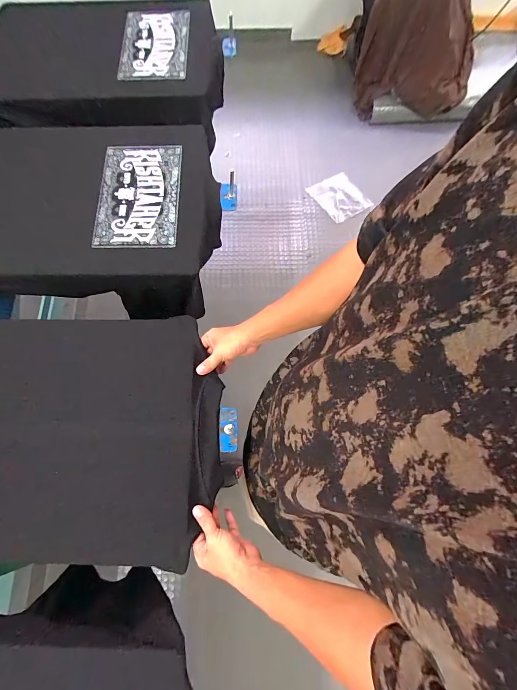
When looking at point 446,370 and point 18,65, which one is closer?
point 446,370

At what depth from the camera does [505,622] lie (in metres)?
0.132

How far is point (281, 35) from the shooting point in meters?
2.053

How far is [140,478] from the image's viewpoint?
0.453 m

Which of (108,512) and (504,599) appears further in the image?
(108,512)

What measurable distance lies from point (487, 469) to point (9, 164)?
1.022 m

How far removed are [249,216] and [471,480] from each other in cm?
172.2

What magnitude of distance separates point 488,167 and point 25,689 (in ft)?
2.385

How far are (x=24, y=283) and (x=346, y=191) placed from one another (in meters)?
1.679

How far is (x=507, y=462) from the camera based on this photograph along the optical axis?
15.2 centimetres

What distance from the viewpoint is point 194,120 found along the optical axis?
33.75 inches

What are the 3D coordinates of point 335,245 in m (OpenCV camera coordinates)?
(0.373, -0.498, 1.660)

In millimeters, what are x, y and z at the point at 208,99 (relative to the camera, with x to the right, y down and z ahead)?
(-145, -642, 829)

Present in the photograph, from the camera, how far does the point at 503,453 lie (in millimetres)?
155

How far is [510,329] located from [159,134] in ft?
2.612

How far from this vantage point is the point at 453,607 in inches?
6.00

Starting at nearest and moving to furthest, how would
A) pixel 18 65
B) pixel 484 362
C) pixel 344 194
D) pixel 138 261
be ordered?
pixel 484 362 → pixel 138 261 → pixel 18 65 → pixel 344 194

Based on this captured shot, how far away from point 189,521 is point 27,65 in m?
1.198

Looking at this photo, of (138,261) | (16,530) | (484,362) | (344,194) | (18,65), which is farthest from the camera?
(344,194)

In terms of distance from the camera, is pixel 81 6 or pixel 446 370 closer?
pixel 446 370

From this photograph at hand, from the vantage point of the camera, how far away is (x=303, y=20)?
6.978 feet

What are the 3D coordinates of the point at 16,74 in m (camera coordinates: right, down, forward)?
(-0.663, -0.725, 0.780)

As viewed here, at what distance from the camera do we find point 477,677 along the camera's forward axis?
0.141 meters
